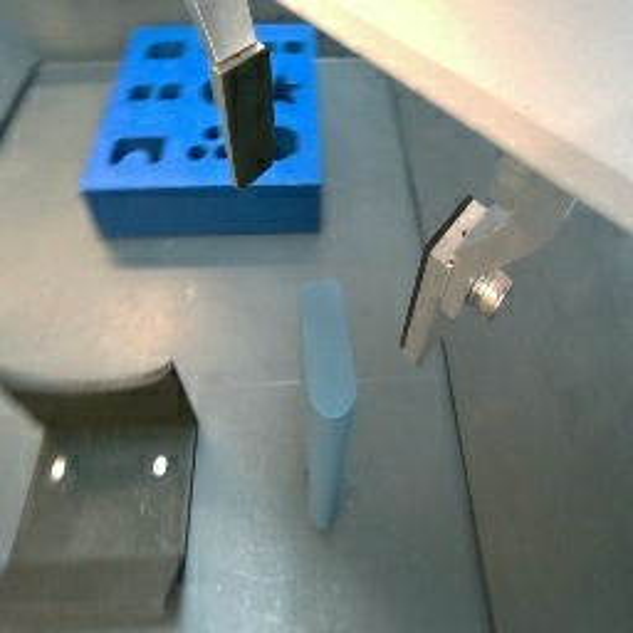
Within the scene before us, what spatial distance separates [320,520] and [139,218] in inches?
10.87

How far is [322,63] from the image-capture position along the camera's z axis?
541 mm

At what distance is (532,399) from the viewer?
10.39 inches

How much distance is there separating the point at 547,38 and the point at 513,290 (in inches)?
10.22

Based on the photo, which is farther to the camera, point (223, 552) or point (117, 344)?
point (117, 344)

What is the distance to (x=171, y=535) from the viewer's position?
0.27 metres

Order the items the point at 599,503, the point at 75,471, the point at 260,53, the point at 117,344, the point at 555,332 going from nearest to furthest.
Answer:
the point at 260,53 → the point at 599,503 → the point at 555,332 → the point at 75,471 → the point at 117,344

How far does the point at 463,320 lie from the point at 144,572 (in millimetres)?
277

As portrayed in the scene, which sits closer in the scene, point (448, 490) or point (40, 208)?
point (448, 490)

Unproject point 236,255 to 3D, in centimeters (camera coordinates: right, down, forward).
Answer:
(-7.3, -4.6, 38.7)

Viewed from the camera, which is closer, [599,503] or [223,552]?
[599,503]

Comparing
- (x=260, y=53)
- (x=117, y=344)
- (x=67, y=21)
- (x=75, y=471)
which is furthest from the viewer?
(x=67, y=21)

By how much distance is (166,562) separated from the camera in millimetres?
255

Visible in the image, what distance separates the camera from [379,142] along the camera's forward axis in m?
0.47

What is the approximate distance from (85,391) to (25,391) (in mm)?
38

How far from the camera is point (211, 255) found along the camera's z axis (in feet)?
1.27

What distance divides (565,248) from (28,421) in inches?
16.75

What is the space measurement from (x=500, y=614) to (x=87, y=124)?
0.56 metres

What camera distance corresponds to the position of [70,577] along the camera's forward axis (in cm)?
24.4

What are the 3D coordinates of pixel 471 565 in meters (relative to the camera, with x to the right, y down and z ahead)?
(0.113, 0.130, 0.266)

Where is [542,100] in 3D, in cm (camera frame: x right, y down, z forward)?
(4.2, -2.9, 6.8)

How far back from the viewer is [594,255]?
25.9 cm

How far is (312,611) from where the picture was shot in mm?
253
